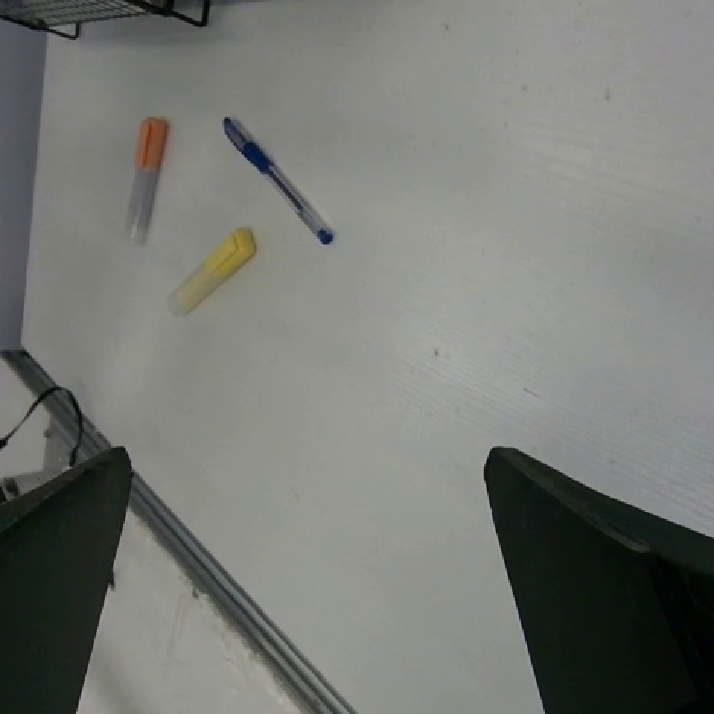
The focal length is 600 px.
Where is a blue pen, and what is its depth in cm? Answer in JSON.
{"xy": [276, 180], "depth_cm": 43.8}
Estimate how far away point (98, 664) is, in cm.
73.0
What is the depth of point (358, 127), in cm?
38.5
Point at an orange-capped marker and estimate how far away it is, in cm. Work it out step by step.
Pixel: (145, 180)
Edge pixels: (135, 242), (156, 118)
Size in pixels = √((156 − 135)² + (242 − 118)²) = 126 px
Actual size ≈ 11.9 cm
Distance from the camera = focal length × actual size ÷ size in pixels = 600 × 11.9 ÷ 126 = 56.7 cm
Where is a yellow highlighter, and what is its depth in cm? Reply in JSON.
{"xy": [215, 270], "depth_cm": 48.4}
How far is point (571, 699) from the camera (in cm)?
10.2
